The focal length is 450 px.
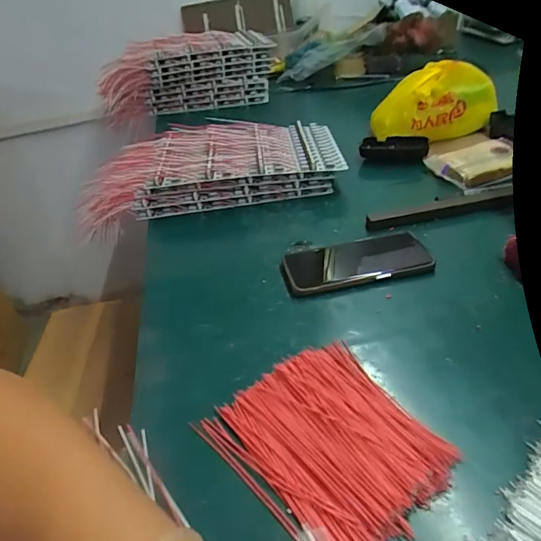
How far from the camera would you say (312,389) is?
0.360 metres

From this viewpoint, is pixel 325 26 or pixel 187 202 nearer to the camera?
pixel 187 202

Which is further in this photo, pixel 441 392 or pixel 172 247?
pixel 172 247

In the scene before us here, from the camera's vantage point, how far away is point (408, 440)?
0.327m

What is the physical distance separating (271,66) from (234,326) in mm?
810

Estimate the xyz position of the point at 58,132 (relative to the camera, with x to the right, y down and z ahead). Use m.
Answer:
(-0.554, -0.361, 1.177)

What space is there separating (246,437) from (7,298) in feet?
4.478

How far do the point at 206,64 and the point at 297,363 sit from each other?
2.759 feet

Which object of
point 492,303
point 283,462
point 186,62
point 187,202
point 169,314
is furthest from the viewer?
point 186,62

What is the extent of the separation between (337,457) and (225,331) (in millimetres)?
182

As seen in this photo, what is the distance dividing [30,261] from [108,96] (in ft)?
2.391

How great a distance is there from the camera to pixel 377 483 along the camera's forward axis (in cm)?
29.8

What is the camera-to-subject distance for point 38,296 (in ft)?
5.361

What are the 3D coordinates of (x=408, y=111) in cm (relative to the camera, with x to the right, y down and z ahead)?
(21.7, -25.1, 71.2)

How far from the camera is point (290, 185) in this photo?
655 mm

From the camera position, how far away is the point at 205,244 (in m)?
0.653

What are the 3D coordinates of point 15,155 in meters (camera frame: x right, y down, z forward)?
(-0.710, -0.319, 1.252)

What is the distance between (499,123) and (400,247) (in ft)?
1.185

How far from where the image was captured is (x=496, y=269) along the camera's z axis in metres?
0.488

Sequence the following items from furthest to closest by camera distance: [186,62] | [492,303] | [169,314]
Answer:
[186,62], [169,314], [492,303]

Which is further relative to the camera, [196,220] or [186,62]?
[186,62]

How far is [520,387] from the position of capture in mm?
364

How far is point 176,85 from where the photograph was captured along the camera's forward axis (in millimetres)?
1013
